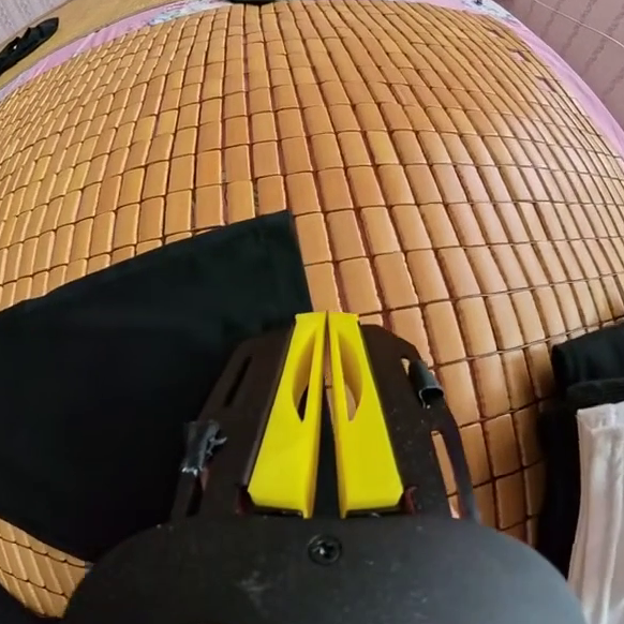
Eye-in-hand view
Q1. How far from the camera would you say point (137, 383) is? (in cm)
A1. 15.8

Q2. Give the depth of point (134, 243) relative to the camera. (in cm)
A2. 19.1

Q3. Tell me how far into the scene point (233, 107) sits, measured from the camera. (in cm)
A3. 22.9

